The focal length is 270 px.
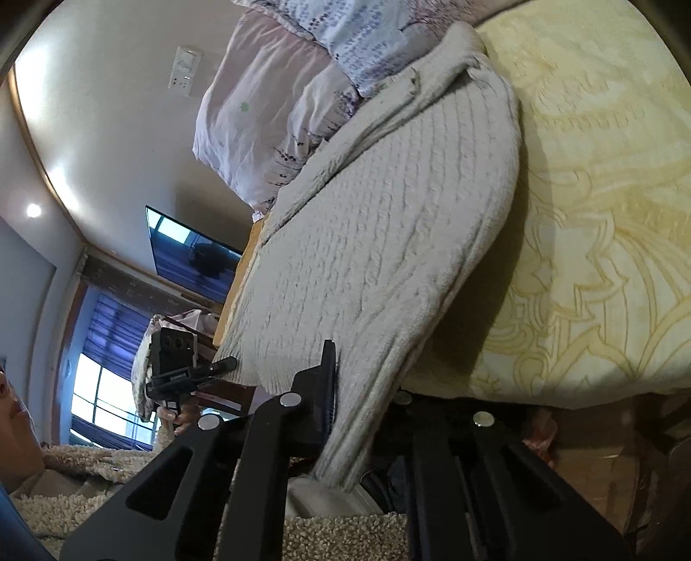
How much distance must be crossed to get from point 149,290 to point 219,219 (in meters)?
1.667

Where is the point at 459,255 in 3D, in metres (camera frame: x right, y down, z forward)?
(0.042, -0.010, 0.092)

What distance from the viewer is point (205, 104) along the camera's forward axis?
45.7cm

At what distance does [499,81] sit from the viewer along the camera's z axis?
12.3 centimetres

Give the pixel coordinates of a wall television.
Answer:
(194,259)

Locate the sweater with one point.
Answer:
(380, 242)

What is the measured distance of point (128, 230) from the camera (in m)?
1.326

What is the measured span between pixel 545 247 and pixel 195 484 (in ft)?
0.465

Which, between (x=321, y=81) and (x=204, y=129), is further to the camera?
(x=204, y=129)

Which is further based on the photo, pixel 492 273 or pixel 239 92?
pixel 239 92

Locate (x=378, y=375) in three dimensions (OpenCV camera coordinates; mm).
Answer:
(10, 29, 79)

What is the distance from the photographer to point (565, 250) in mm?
80

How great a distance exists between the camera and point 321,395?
8.3cm

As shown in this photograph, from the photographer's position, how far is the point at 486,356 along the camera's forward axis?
0.097m

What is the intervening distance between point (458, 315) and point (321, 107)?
0.474 m

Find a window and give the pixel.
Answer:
(99, 397)

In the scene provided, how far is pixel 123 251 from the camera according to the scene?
1.660 metres

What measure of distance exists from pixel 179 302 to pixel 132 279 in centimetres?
58.3

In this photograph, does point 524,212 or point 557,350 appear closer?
point 557,350

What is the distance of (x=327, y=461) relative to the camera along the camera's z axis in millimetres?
66
